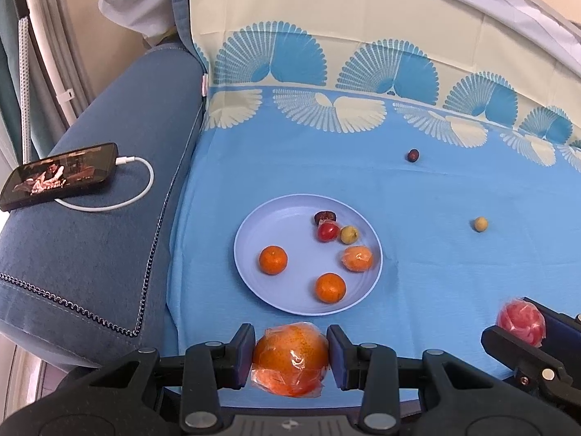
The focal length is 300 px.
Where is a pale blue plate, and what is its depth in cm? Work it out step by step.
Position in the image: (256, 230)
Opposite edges: (233, 255), (382, 255)
Size in the image = 382 - 233 = 149 px
True size ~ 19.8 cm
Depth = focal length * true size / size in the image = 300 * 19.8 / 149 = 39.9 cm
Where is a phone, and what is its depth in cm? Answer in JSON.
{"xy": [57, 175], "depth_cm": 25.8}
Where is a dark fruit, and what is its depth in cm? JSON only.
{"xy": [412, 154], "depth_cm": 54.5}
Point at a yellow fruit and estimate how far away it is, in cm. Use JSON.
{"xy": [480, 224], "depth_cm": 45.2}
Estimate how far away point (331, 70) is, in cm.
61.4
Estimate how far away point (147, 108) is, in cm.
39.7
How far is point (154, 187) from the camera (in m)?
0.374
